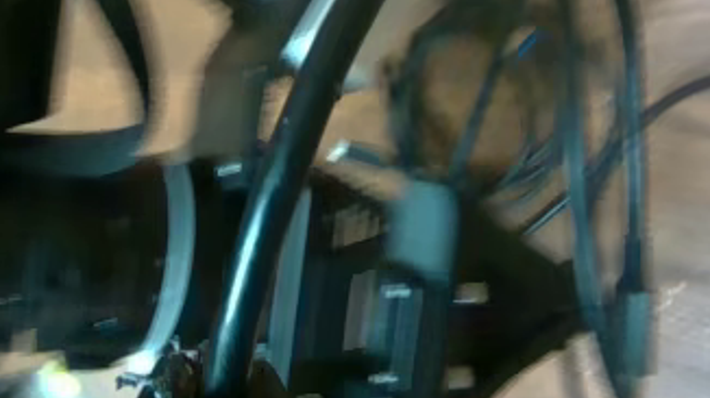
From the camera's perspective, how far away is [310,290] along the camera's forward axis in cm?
17.3

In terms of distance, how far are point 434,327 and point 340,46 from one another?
97 mm

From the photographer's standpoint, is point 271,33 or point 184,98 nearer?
point 271,33

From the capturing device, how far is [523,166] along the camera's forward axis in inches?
14.93

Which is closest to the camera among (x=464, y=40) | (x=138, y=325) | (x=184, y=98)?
(x=138, y=325)

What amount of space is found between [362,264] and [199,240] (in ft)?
0.138

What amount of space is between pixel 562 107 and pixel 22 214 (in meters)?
0.272

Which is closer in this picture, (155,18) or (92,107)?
(155,18)

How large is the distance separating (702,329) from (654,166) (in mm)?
72

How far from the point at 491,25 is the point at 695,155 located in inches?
4.50

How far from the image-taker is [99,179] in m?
0.174

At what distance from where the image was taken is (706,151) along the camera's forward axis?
32.0cm

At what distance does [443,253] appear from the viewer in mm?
169

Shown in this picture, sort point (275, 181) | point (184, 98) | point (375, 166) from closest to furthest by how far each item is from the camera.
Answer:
point (275, 181) → point (375, 166) → point (184, 98)

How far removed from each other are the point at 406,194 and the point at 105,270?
0.251ft

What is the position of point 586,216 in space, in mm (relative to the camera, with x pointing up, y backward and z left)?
(-7, -360, -108)

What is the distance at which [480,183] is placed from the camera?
40.0cm

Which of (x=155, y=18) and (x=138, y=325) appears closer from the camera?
(x=138, y=325)

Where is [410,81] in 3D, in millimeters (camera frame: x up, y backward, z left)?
(68, -414, -31)

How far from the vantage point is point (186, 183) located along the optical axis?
18.4cm

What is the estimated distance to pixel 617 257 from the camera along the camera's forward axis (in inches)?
13.94

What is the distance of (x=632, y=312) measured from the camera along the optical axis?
337mm

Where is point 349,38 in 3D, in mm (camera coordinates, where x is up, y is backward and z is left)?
(20, -88, 1)
